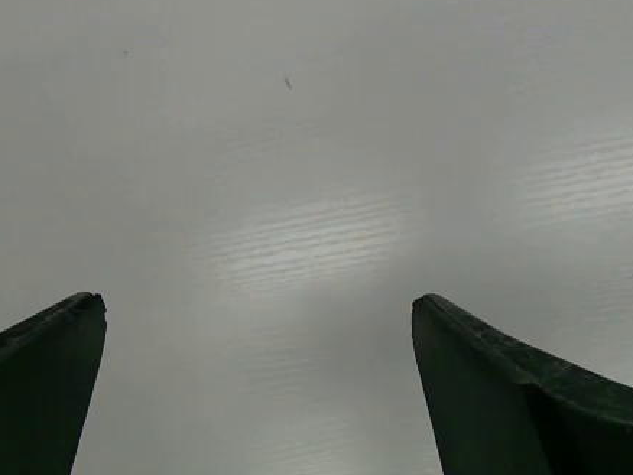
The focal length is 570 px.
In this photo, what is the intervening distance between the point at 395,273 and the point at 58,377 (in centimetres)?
22.5

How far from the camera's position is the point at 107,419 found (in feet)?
1.12

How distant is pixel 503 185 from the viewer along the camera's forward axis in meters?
0.32

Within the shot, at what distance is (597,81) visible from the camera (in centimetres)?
31.1

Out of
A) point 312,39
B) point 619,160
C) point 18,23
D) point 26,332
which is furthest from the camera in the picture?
point 18,23

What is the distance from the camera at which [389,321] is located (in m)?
0.32

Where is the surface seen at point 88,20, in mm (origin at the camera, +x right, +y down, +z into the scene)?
(-147, -140, 354)

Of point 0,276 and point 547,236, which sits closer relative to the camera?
point 547,236

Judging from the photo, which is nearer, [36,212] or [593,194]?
[593,194]

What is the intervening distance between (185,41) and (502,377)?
31.1 centimetres

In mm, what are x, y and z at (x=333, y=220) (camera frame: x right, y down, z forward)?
(9, -10, 327)

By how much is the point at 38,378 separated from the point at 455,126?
26.6 centimetres

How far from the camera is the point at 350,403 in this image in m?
0.32

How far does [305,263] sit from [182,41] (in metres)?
0.16

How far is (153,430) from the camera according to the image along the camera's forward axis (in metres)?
0.34

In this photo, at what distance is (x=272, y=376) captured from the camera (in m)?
0.33

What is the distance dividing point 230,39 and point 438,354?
0.27 meters

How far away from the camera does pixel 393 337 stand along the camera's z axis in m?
0.32

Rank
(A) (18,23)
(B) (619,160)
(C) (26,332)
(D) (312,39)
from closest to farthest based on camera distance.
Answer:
(C) (26,332) → (B) (619,160) → (D) (312,39) → (A) (18,23)

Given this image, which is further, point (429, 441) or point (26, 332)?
point (429, 441)

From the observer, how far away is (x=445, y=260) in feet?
1.04

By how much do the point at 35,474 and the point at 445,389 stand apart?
0.09 m

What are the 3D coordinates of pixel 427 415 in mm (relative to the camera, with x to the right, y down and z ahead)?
(60, 98, 315)
